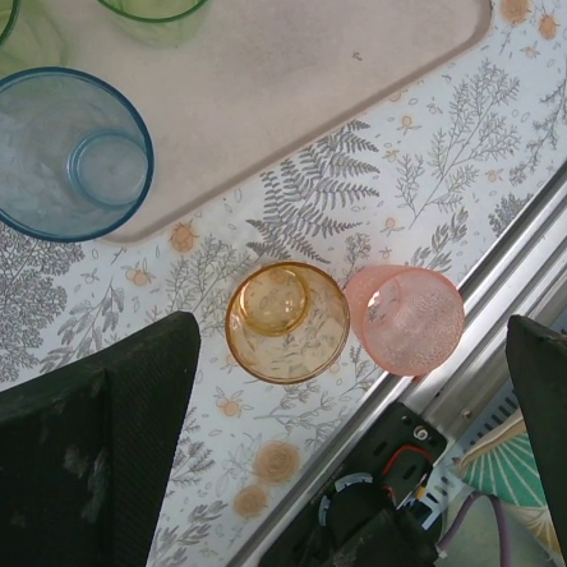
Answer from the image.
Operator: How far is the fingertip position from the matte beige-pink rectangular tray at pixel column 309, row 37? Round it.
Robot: 32 centimetres.
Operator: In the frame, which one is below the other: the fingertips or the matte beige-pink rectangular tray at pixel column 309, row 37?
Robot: The fingertips.
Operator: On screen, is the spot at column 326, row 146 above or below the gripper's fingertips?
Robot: Above.
